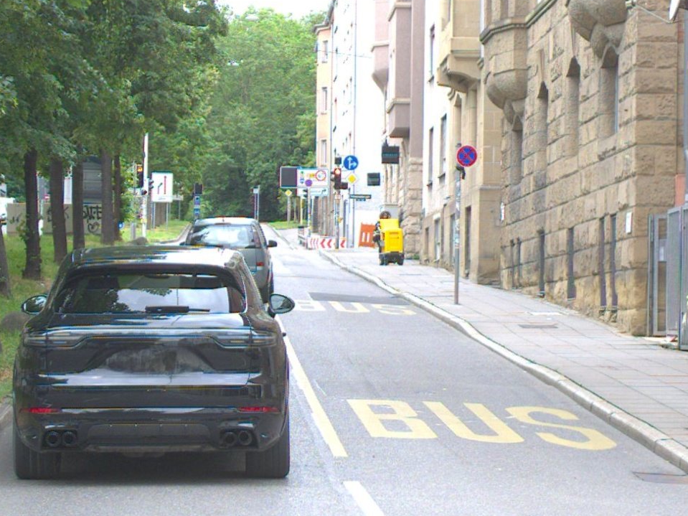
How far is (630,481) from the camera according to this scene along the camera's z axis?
760 inches

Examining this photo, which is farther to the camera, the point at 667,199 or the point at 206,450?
the point at 667,199

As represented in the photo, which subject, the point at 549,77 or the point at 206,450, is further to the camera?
the point at 549,77

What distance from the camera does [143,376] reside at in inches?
643

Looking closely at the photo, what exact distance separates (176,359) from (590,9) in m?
25.1

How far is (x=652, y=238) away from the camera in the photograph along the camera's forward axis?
124ft

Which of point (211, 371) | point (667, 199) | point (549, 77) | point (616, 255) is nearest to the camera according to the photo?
point (211, 371)

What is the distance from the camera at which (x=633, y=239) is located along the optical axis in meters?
39.6

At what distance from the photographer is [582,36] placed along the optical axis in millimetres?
45791

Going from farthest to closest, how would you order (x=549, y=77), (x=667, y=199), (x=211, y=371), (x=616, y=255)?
(x=549, y=77) > (x=616, y=255) > (x=667, y=199) > (x=211, y=371)

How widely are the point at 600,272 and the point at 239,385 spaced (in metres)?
26.8

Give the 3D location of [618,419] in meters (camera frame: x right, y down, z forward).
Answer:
(2.77, 1.62, 24.90)

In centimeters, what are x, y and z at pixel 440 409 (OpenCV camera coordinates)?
(97, 152, 2484)

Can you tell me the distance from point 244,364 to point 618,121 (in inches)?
1006

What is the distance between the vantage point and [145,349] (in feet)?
53.7

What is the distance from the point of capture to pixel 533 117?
2082 inches

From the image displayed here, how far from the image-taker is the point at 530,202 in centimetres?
5337

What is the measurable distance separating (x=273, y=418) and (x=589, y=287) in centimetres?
2829

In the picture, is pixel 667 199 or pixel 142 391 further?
pixel 667 199

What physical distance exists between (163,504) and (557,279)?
110 feet

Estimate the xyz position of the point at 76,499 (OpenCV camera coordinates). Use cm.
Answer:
(-178, 160, 1634)

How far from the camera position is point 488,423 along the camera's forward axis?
2373 cm

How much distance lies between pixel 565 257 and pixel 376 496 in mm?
32021
